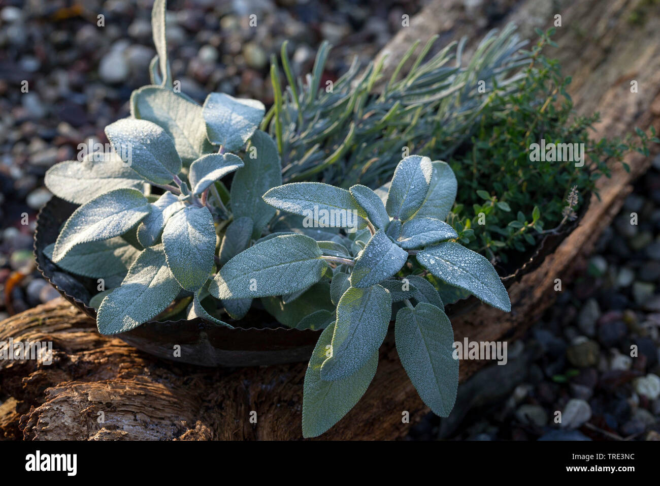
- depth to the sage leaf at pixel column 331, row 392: 473 mm.
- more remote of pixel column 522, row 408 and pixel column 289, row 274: Pixel column 522, row 408.
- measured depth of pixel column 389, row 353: 560 mm.
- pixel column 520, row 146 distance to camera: 584 mm.
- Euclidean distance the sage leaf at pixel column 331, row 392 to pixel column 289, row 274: 67 mm.
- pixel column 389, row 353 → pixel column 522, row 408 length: 150 mm.
